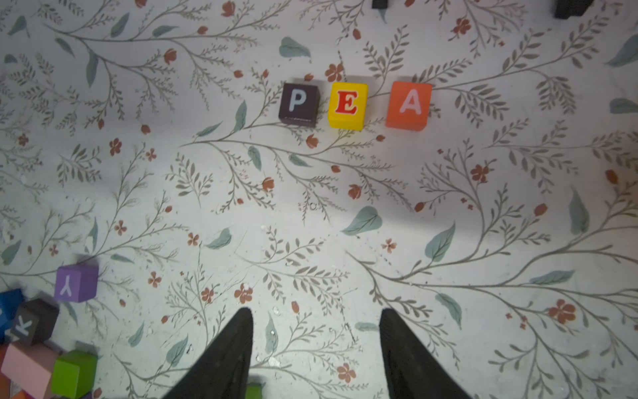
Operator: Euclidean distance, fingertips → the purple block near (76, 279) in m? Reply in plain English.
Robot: About 0.261 m.
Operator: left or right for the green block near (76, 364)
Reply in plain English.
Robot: Pretty sure it's left.
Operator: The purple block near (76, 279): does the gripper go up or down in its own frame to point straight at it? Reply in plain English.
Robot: Shift down.
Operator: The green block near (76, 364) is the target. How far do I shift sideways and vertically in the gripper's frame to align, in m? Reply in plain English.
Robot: Move the gripper 0.226 m left and 0.137 m down.
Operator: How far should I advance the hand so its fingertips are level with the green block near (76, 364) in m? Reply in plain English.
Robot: About 0.057 m along the axis.
